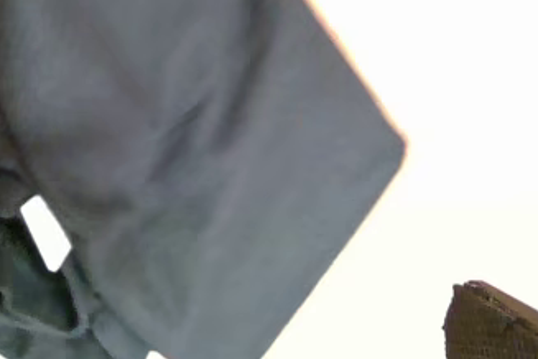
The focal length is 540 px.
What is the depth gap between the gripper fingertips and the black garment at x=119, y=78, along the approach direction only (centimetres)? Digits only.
11.6
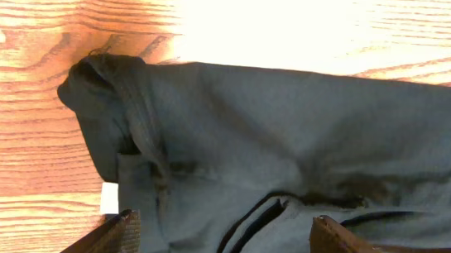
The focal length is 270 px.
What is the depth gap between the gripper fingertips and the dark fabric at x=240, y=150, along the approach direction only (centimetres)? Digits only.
11.2
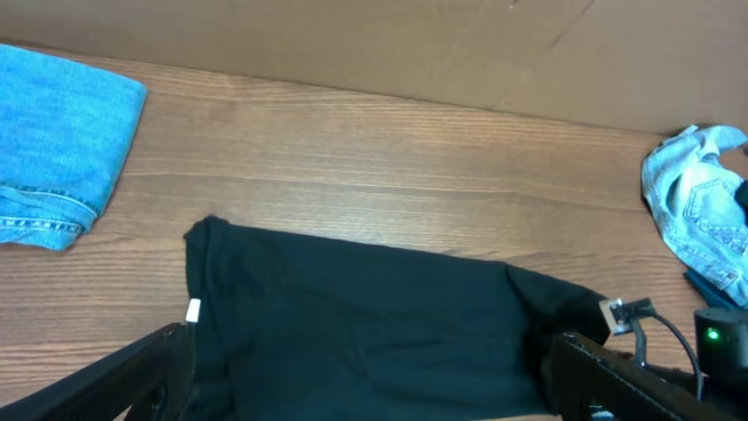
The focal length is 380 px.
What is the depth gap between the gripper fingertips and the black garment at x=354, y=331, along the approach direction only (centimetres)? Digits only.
30.3
